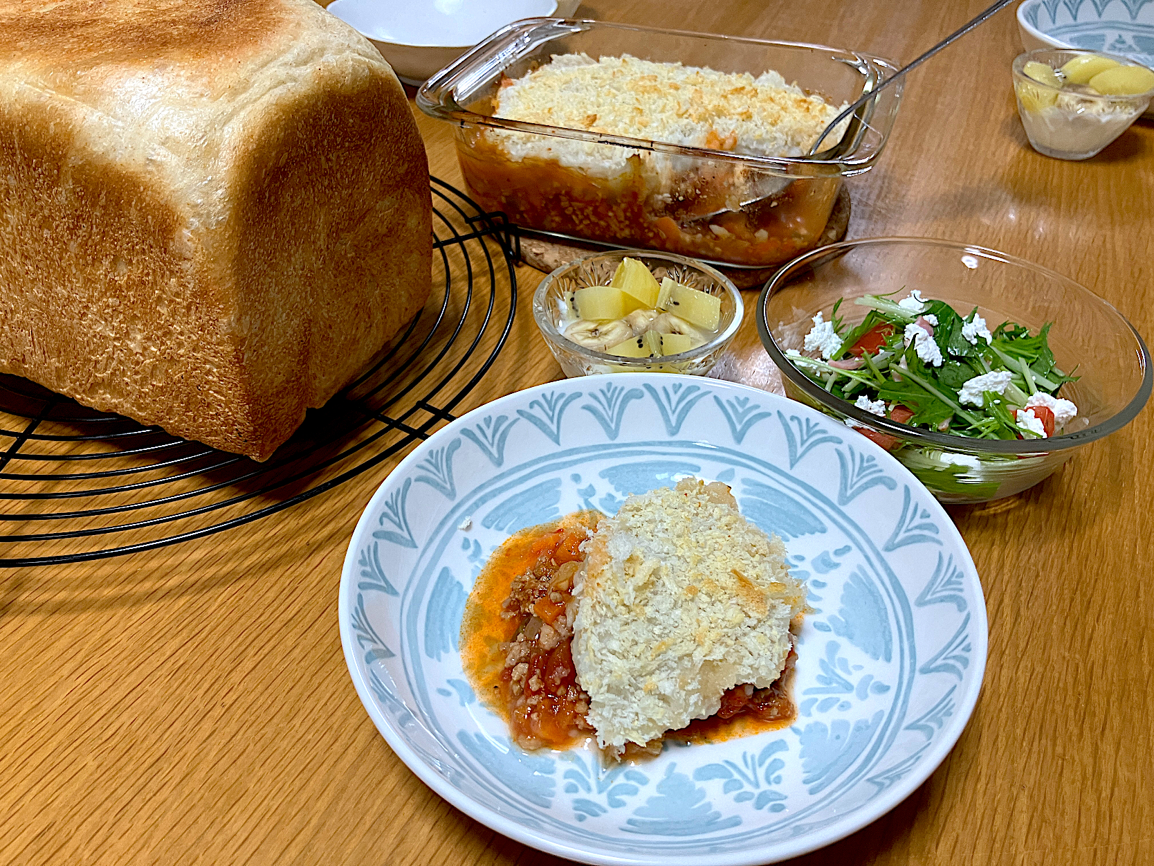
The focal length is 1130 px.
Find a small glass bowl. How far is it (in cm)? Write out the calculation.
Location: (602, 277)
Endpoints: (533, 312), (744, 314)
Size in the image = sqrt((744 - 533)^2 + (314 - 312)^2) = 211 px
Real size: about 9.4 cm
Distance from the camera = focal length * real size / size in the image = 1130 * 9.4 / 211 = 50.3 cm
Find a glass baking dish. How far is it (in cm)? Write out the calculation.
Location: (659, 171)
Endpoints: (416, 102), (874, 160)
Size in the image = sqrt((874 - 416)^2 + (160 - 102)^2) = 462 px
Real size: about 23.0 cm
Distance from the camera = focal length * real size / size in the image = 1130 * 23.0 / 462 = 56.3 cm
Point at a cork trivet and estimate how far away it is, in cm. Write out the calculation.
Location: (737, 275)
Endpoints: (525, 259), (844, 236)
Size in the image = sqrt((844 - 525)^2 + (259 - 236)^2) = 320 px
Real size: about 16.5 cm
Distance from the camera = focal length * real size / size in the image = 1130 * 16.5 / 320 = 58.3 cm
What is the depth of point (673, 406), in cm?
46.6
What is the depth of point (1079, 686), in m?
0.401
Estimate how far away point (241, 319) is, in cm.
42.1
